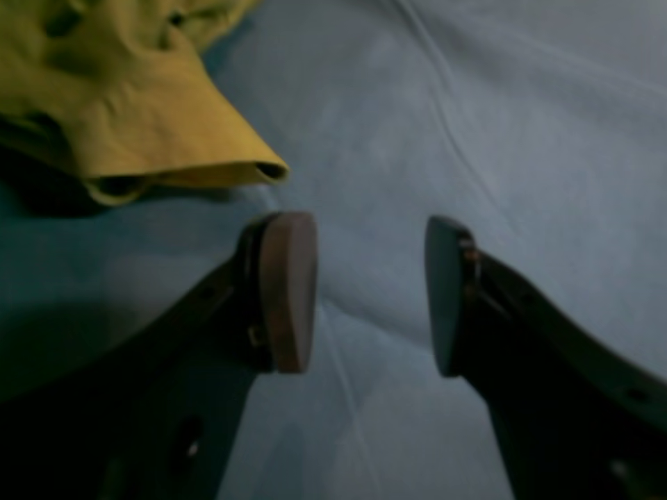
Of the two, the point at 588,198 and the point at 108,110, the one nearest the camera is the point at 108,110.
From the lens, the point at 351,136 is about 0.230 meters away.
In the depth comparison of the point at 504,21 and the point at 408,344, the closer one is the point at 408,344.
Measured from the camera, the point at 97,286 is 0.201 meters away.
